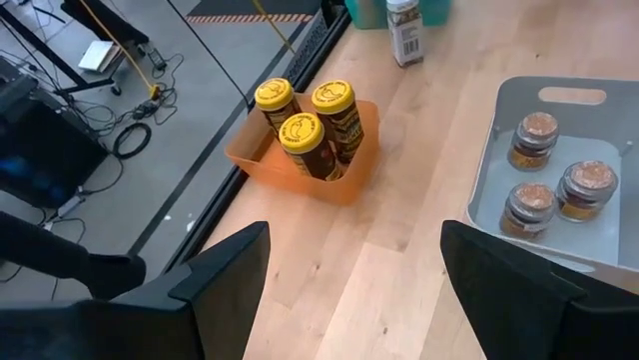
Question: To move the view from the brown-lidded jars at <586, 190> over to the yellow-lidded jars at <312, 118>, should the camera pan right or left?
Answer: Left

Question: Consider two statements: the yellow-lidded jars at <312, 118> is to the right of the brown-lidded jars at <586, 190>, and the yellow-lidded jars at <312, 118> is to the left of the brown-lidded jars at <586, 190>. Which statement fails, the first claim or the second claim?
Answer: The first claim

